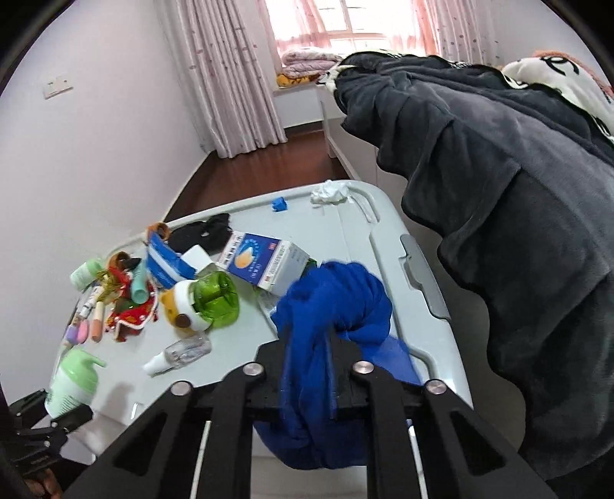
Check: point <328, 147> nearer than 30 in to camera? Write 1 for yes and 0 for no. 0
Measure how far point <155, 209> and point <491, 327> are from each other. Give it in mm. roughly 1346 mm
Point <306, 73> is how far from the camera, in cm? 140.8 cm from the camera.
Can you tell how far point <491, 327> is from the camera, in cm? 18.5 cm from the camera.
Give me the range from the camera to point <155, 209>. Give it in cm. About 102.1 cm.
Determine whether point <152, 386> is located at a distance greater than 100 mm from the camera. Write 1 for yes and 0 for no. 1
